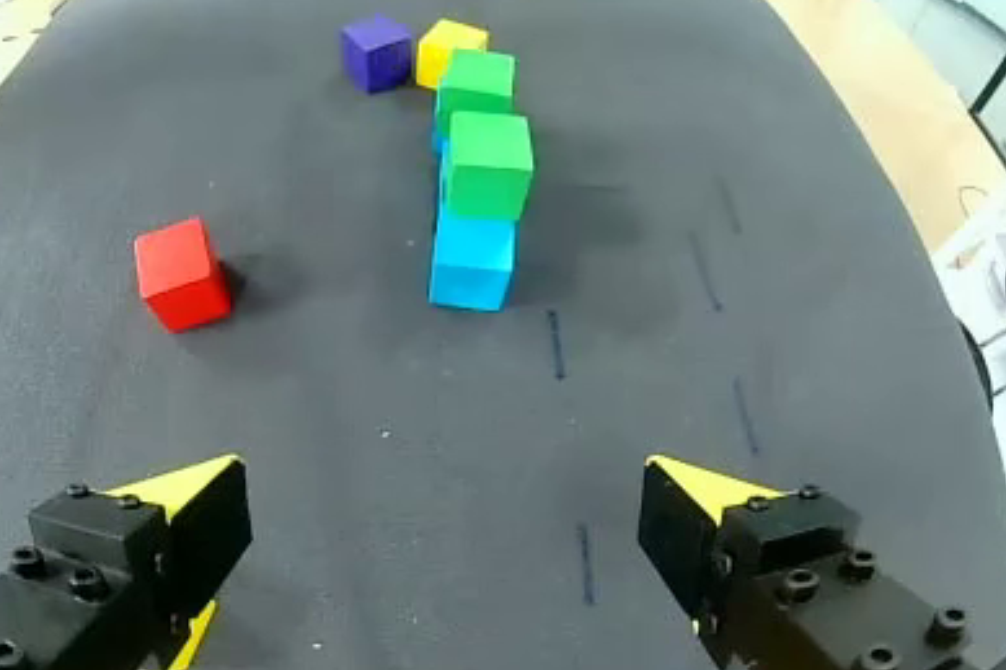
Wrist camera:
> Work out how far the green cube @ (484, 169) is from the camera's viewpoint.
Looks like 0.191 m.
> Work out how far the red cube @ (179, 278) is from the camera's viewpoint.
Looks like 0.185 m.
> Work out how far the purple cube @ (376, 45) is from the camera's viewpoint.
Looks like 0.274 m.
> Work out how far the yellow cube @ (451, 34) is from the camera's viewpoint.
Looks like 0.286 m.
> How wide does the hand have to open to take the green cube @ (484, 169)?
I'd say 0.031 m.
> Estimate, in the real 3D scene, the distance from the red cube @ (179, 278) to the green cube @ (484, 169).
0.120 m
